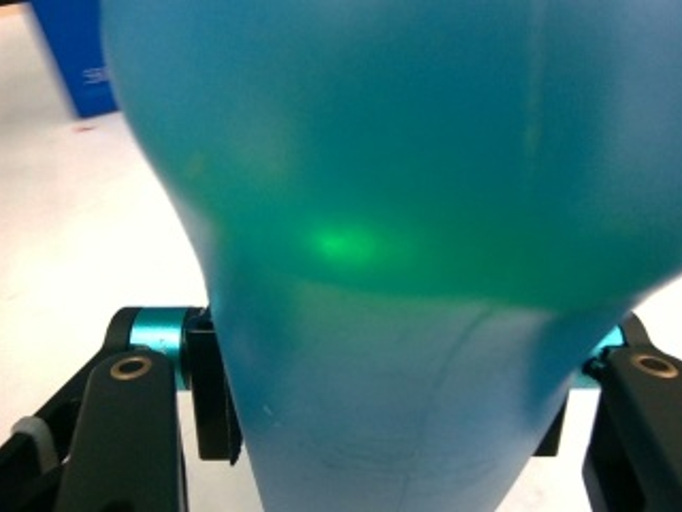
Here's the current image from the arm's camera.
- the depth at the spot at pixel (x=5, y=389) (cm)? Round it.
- Maybe 20 centimeters.
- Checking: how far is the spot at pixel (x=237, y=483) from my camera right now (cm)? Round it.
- The camera is 18 centimeters from the spot at pixel (x=237, y=483).
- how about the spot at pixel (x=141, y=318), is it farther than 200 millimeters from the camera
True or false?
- False.
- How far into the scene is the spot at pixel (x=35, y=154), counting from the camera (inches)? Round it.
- Depth: 12 inches.
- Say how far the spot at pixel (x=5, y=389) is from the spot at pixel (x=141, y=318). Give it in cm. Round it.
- About 17 centimeters apart.
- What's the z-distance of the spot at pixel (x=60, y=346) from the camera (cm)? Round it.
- Roughly 21 centimeters.
